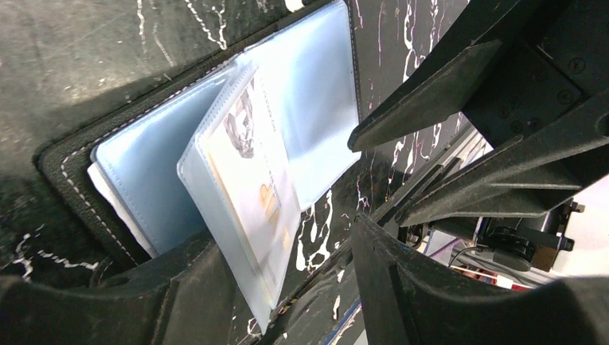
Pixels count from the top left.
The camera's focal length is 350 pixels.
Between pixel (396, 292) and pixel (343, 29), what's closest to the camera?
pixel (396, 292)

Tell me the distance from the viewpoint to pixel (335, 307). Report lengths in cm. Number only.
30.6

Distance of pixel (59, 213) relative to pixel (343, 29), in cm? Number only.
15.7

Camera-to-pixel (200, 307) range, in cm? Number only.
8.3

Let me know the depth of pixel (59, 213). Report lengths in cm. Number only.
10.0

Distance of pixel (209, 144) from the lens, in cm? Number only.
10.5

